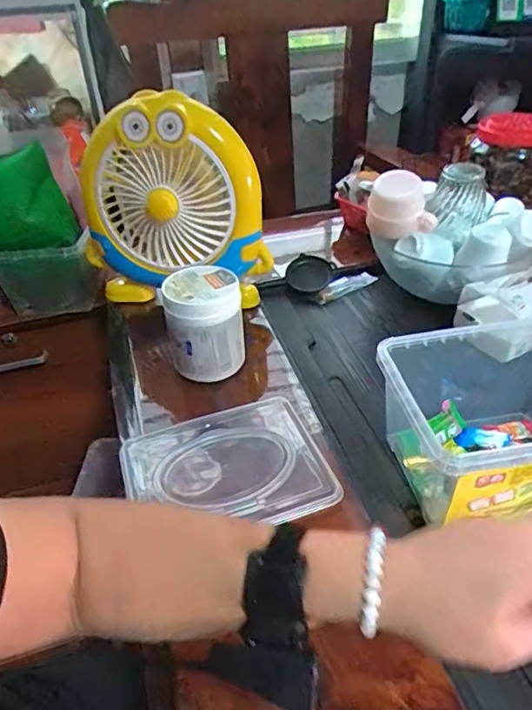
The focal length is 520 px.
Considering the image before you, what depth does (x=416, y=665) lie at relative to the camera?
0.37m

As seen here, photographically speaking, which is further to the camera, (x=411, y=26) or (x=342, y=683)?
(x=411, y=26)

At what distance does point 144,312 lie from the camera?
0.80m

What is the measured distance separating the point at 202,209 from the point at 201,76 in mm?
989

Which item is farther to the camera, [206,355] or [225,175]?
[225,175]

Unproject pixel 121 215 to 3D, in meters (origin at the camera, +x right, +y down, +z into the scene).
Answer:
(-0.195, -0.188, 0.705)

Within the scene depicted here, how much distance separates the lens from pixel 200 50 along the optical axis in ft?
4.60

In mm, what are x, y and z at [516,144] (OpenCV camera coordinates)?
(404, -340, 841)

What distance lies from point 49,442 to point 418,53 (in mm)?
1522

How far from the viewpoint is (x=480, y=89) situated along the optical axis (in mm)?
1576

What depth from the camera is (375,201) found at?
2.343 feet

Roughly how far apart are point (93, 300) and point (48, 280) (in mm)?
83

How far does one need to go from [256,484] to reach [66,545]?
0.679ft

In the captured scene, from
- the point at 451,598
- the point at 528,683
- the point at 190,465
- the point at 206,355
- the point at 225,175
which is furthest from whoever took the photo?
the point at 225,175

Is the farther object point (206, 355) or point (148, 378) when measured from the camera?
point (148, 378)

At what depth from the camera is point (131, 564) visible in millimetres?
318

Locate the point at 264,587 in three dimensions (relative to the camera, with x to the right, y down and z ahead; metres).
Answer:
(-0.001, 0.141, 0.316)

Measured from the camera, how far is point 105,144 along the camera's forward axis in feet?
2.10

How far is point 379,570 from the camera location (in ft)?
0.98

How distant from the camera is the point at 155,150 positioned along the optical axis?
0.63 metres

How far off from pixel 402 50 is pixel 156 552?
168.9cm

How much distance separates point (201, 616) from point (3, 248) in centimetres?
64.7

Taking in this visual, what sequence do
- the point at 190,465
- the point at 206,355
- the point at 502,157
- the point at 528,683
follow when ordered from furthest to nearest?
1. the point at 502,157
2. the point at 206,355
3. the point at 190,465
4. the point at 528,683
